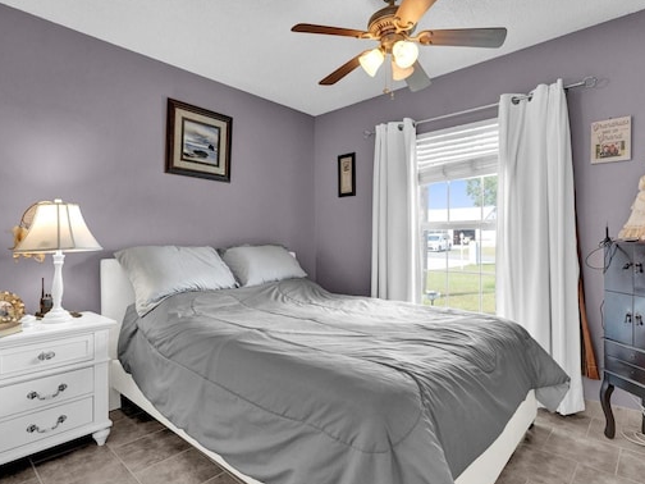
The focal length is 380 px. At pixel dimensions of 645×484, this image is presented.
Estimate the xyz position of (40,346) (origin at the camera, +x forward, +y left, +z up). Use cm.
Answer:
(194, 140, -52)

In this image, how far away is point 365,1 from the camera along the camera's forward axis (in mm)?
2214

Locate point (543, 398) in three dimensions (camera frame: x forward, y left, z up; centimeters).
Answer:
(206, -120, -85)

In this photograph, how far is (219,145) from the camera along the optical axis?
3.35m

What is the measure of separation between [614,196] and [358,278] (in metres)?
2.17

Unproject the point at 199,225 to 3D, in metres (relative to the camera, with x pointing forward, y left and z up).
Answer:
(3.23, 1.03, 0.13)

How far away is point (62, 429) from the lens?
2.00 metres

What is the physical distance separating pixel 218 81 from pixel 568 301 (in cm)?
319

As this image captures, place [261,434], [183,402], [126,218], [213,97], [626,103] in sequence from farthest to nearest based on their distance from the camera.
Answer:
[213,97] → [126,218] → [626,103] → [183,402] → [261,434]

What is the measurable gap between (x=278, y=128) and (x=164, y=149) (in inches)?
48.3

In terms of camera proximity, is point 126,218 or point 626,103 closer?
point 626,103

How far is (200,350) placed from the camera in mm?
1776

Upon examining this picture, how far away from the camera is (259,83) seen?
3382mm

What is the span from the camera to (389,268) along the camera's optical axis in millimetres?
3406

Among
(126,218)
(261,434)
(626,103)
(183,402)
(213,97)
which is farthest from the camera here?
(213,97)

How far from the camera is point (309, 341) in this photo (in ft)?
5.57

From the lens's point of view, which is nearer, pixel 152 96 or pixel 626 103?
pixel 626 103

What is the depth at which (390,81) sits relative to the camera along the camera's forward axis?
3296 millimetres

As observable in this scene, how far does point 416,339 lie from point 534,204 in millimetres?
1543

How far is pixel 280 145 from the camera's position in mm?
3891

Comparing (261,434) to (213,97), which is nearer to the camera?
(261,434)

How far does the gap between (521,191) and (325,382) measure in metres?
2.16

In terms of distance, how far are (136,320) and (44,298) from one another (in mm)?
514
